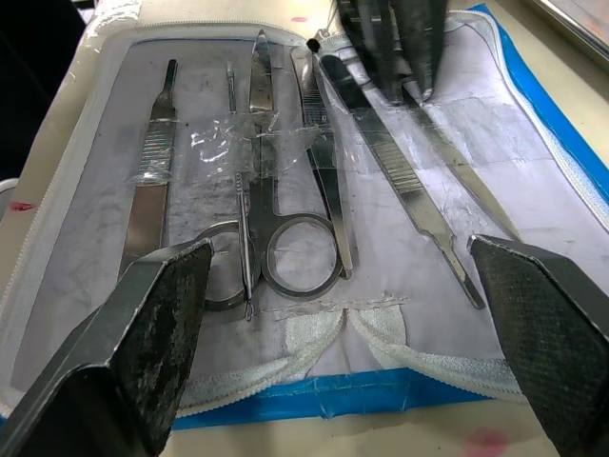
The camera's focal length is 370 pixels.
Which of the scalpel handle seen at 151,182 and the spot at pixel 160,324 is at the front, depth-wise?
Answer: The spot at pixel 160,324.
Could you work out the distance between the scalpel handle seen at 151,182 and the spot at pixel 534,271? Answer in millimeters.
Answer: Approximately 107 mm.
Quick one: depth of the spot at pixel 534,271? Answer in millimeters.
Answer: Approximately 72 mm.
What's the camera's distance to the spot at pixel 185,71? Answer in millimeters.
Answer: Approximately 157 mm.
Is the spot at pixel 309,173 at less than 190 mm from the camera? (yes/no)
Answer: Yes.
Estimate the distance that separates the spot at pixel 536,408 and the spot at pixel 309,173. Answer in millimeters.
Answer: Approximately 82 mm.
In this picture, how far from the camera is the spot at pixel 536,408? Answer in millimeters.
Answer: Approximately 73 mm.
